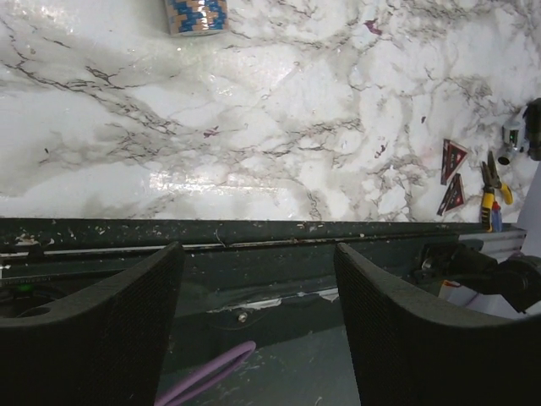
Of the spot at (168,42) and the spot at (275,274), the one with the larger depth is the spot at (275,274).
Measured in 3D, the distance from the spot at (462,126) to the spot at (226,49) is 15in.
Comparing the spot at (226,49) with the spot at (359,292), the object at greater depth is the spot at (226,49).
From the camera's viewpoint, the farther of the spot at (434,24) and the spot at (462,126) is the spot at (462,126).
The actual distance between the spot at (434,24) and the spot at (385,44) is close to 3in.
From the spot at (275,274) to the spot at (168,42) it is 10in.
